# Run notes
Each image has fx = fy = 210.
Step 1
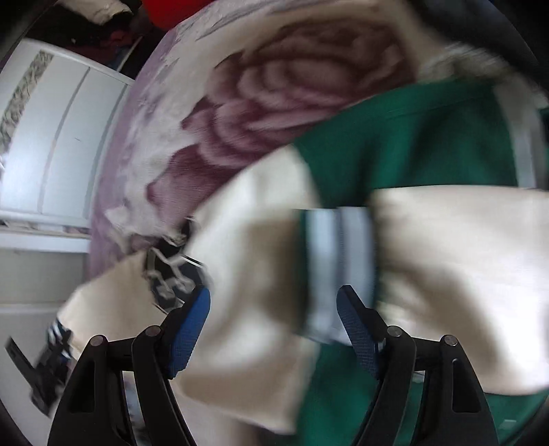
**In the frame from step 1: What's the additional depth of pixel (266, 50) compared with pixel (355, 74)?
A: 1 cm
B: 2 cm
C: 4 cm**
C

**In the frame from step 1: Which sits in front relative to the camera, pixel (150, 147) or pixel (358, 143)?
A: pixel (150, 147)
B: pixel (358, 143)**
B

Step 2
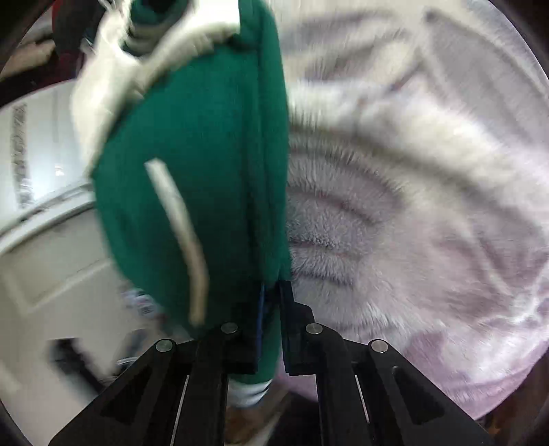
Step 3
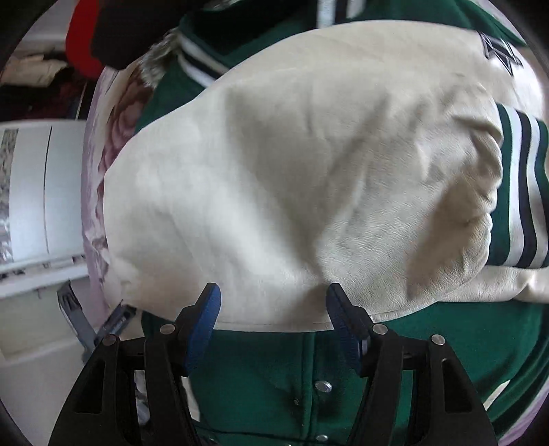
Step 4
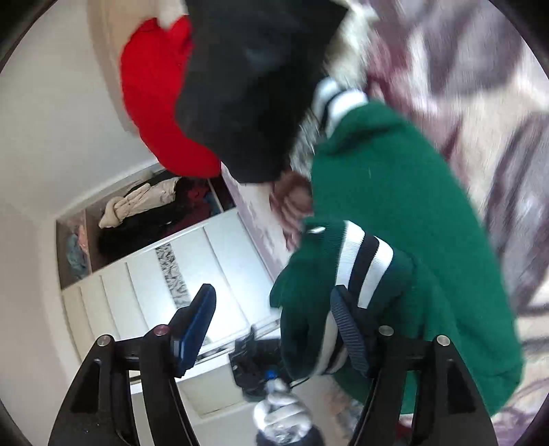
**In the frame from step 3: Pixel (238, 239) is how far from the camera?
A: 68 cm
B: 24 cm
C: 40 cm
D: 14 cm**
D

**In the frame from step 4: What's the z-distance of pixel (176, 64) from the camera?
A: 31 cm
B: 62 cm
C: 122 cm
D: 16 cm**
B

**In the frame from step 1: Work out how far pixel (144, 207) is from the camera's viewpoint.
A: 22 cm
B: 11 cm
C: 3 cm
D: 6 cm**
A

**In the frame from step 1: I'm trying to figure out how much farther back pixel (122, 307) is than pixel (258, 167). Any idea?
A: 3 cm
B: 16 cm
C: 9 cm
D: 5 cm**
C

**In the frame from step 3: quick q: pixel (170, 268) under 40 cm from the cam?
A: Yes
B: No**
A

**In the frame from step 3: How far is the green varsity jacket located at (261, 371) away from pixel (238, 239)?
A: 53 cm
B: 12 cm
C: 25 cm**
B

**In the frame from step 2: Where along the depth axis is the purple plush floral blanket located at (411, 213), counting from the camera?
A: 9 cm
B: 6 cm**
A

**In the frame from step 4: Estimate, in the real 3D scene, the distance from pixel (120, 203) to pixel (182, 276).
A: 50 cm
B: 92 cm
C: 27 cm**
B

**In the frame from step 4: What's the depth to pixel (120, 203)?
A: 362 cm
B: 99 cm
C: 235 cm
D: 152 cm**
D

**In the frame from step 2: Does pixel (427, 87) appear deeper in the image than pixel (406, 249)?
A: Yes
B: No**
B

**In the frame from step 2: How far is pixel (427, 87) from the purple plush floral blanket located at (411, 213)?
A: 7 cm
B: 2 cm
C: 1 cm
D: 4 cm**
A

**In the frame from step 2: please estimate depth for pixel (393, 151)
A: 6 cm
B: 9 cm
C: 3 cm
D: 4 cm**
B

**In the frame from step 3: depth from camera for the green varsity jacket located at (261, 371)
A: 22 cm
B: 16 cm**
B

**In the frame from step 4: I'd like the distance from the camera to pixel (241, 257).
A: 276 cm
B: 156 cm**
B

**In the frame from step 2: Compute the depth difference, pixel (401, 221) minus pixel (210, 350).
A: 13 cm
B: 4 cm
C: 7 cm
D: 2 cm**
B

